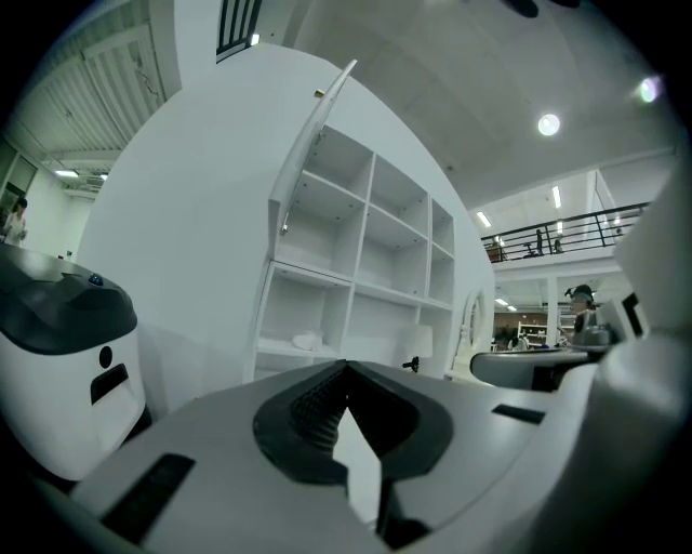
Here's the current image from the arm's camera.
[request] Compared to the spot at pixel (221,344), how much farther from the lens is the spot at pixel (276,173)? Reply in plain English.
[reply] The spot at pixel (276,173) is farther by 14.8 centimeters.
[request] Compared to the spot at pixel (384,273), how much farther from the lens is the spot at pixel (442,161)? Reply in plain English.
[reply] The spot at pixel (442,161) is farther by 242.2 centimeters.
[request] Compared to the spot at pixel (434,327), how much farther from the lens is the spot at pixel (474,187)? Reply in plain English.
[reply] The spot at pixel (474,187) is farther by 256.6 centimeters.
[request] what is distance of the spot at pixel (478,176) to the camera
Reply in plain English.
[reply] Looks like 324.1 centimeters.
[request] Roughly how far is the spot at pixel (442,161) from the spot at pixel (221,344) in the actual scene? Reply in plain English.
[reply] It's about 532.4 centimeters.
[request] distance the spot at pixel (276,173) and the spot at pixel (384,273)
Reply in plain English.
[reply] It comes to 80.7 centimeters.
